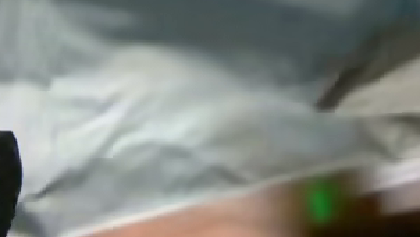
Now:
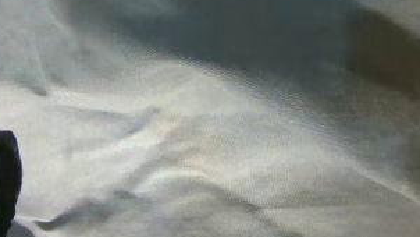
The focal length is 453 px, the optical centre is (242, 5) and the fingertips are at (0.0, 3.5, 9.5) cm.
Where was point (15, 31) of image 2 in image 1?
[27, 46]
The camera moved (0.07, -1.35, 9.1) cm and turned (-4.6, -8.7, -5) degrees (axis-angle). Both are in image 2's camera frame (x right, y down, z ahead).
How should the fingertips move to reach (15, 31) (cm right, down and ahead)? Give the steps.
In image 1: (27, 46)
Lens distortion: small
With the camera's turn undone = (27, 46) rotated by (4.6, 8.7, 5) degrees = (106, -7)
Parallax in x = 106 - 15 = 91 px
Pixels from centre = 106 - 242 = -136 px
Depth = (focal length * move right - pixels from centre * move ahead) / parallax = (453 * 0.07 - (-136) * 9.1) / 91 = (31.71 - (-1237.6)) / 91 = 1269.31 / 91 = 13.9 cm
Right of the camera = (x - centre x) * depth / focal length = (15 - 242) * 13.9 / 453 = -7.0 cm
Down from the camera = (y - centre y) * depth / focal length = (31 - 5) * 13.9 / 453 = 0.8 cm
Offset = (right, down, depth) - fingertips = (-7.0, 0.8, 13.9) - (0.0, 3.5, 9.5) = (-7.0, -2.7, 4.4) cm
If I closed now, would that point be between the fingertips? no
